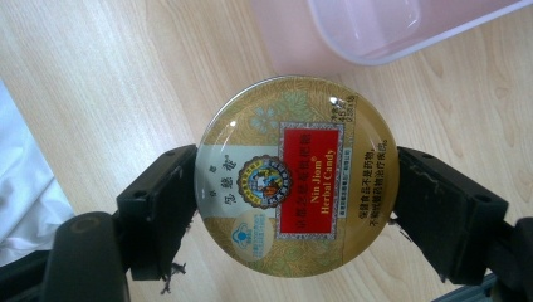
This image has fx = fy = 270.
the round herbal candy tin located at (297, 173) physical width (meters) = 0.063
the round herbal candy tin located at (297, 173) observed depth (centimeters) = 8.4
